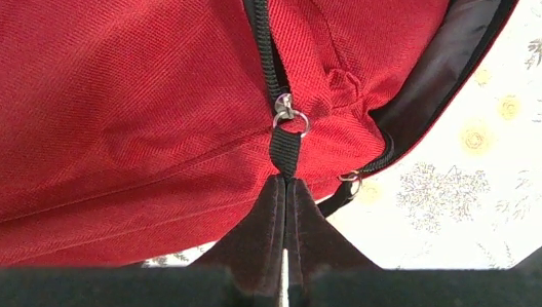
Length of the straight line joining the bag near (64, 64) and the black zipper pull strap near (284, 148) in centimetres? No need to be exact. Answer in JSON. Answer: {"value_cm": 9}
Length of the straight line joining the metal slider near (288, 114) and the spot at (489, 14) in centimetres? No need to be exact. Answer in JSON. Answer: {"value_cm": 16}
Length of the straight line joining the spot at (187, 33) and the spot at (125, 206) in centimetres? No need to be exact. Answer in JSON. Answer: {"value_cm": 7}
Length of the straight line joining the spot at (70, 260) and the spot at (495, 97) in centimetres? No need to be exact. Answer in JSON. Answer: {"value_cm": 33}
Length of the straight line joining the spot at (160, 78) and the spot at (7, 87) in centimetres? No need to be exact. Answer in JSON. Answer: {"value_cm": 5}
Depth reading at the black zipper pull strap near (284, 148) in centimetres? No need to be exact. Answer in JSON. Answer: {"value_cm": 16}
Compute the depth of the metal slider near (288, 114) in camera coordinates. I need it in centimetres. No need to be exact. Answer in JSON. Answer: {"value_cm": 16}
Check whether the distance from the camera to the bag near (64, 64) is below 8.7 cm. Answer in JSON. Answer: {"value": false}
